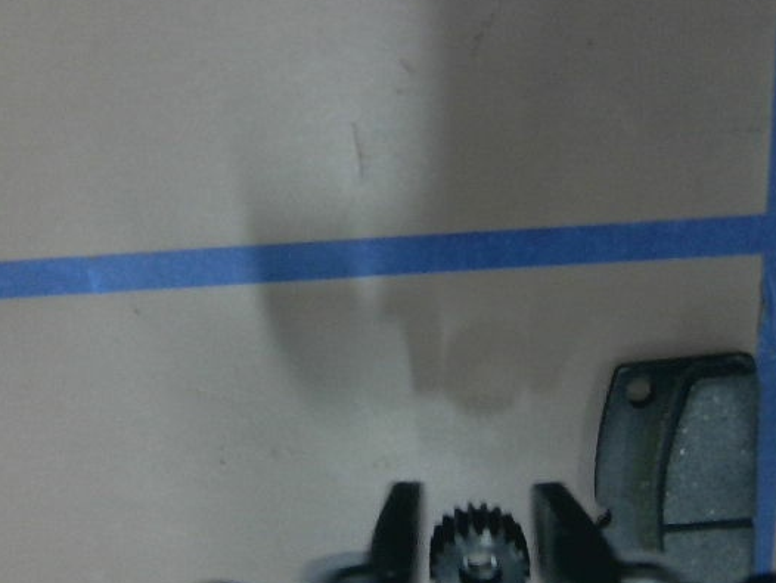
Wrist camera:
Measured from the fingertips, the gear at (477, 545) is 0.6 cm away.
